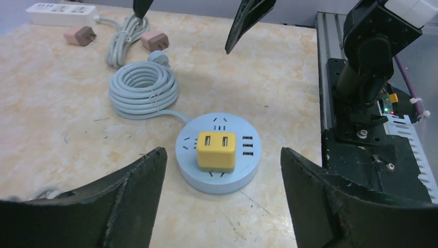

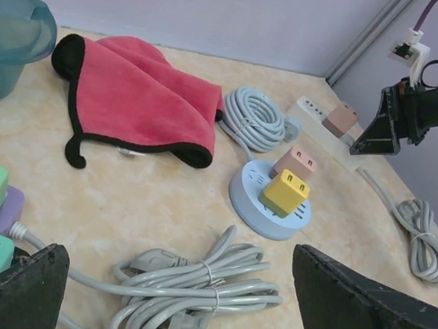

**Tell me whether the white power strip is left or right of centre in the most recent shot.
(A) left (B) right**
B

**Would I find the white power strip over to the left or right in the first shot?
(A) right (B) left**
B

